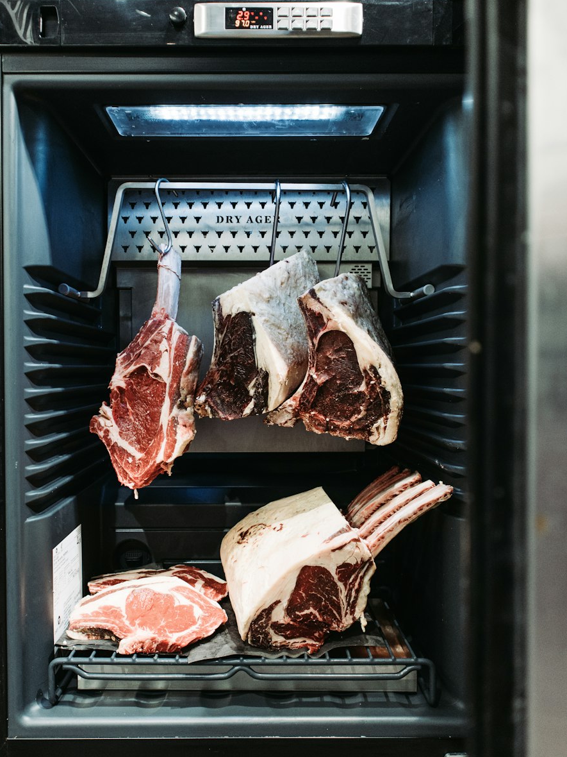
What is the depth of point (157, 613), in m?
0.848
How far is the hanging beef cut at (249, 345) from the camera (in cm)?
91.1
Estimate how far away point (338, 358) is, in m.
0.862
